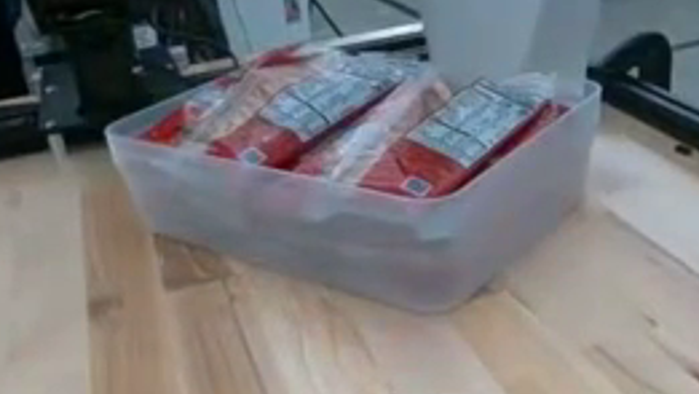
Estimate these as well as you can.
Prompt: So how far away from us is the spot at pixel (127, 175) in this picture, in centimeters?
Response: 52.6 cm

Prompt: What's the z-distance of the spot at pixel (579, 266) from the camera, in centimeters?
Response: 45.7 cm

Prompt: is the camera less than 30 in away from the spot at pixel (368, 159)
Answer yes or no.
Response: yes

